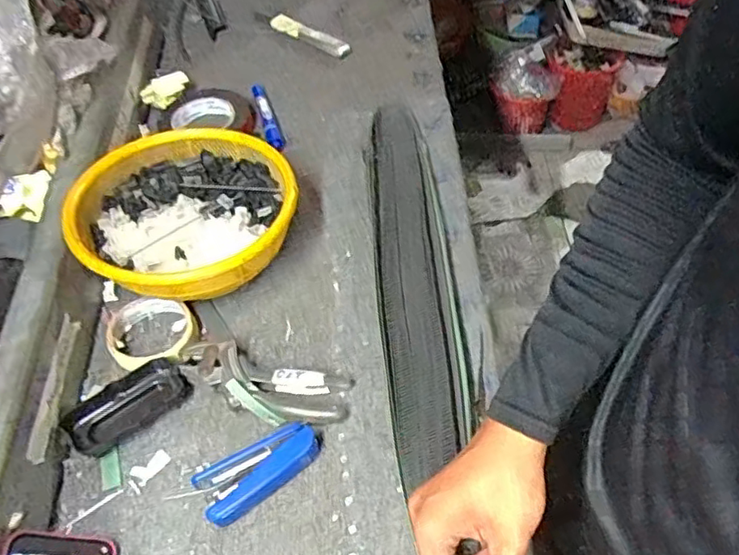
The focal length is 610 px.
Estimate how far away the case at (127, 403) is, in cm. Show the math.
Endpoints: (70, 442), (182, 372)
True size ≈ 12.7 cm
Size in pixels = √((182 − 70)² + (442 − 372)²) = 132 px
Depth = focal length × true size / size in pixels = 610 × 12.7 / 132 = 58.7 cm
